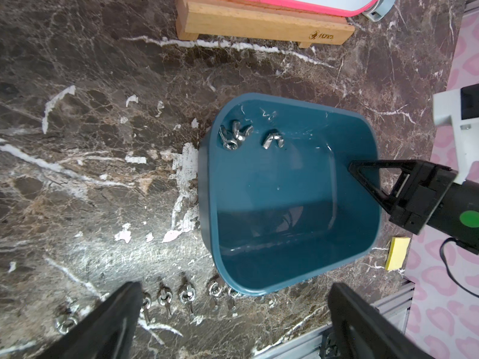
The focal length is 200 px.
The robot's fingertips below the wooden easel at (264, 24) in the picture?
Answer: Yes.
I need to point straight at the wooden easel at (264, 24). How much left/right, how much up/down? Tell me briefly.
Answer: About 2.6 centimeters to the right and 12.1 centimeters up.
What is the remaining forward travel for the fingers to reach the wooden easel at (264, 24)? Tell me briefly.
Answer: 14.9 centimeters in the pointing direction.
